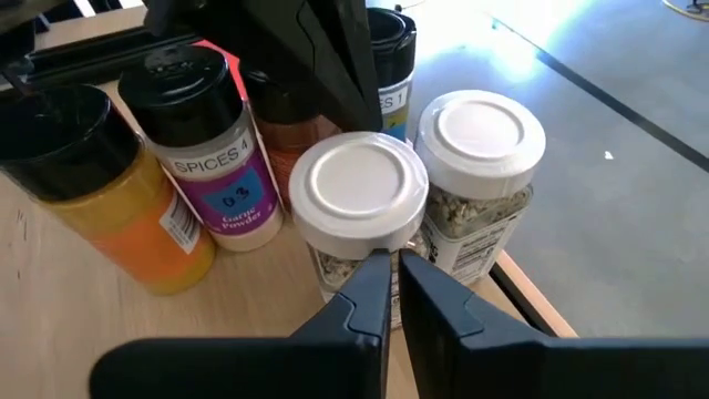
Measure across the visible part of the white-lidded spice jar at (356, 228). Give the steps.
Real size ~ 3.7 cm
Endpoints: (298, 228), (419, 230)
Size in the image = sqrt((419 - 298)**2 + (230 - 228)**2) = 121 px
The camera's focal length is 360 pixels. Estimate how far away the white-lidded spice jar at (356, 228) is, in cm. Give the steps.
Distance from the camera = focal length * real size / size in the image = 360 * 3.7 / 121 = 11.0 cm
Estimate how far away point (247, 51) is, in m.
0.117
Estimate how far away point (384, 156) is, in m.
0.118
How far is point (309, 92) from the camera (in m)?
0.120
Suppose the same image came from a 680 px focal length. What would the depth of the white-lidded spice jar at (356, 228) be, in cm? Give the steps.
Distance from the camera = focal length * real size / size in the image = 680 * 3.7 / 121 = 20.8 cm
